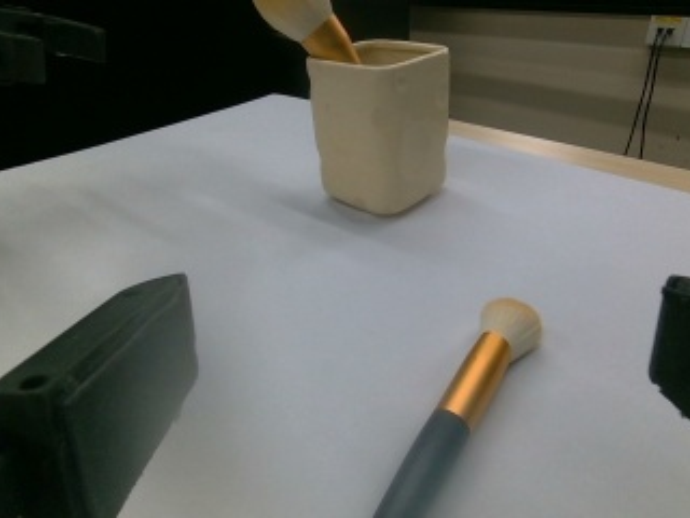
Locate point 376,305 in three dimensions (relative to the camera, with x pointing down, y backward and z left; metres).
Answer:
(0.026, -0.265, -0.018)

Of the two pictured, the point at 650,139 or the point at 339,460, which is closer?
the point at 339,460

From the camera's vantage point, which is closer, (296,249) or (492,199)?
(296,249)

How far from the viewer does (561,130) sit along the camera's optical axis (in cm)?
141.3

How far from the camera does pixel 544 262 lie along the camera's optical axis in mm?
284

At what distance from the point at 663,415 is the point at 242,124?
51.7 cm

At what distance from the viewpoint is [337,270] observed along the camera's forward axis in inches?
11.72

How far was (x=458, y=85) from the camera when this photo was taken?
1581 millimetres

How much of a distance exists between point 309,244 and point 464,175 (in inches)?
6.23

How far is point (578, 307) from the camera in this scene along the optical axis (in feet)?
0.807

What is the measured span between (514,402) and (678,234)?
0.193 m

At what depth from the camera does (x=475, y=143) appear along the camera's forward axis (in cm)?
45.8

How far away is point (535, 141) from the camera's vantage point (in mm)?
507

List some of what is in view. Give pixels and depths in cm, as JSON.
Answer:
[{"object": "white table", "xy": [246, 203], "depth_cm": 38.7}, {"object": "fluffy brush", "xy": [307, 24], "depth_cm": 30.7}, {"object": "cream cup", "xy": [380, 124], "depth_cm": 30.3}, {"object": "small brush", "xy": [468, 393], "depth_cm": 18.7}]

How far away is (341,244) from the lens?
1.056 ft

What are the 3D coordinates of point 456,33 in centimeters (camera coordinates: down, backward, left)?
(-73.7, -150.3, -36.5)

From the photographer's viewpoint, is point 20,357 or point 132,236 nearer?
point 20,357

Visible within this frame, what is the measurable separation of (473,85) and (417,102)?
4.523 feet
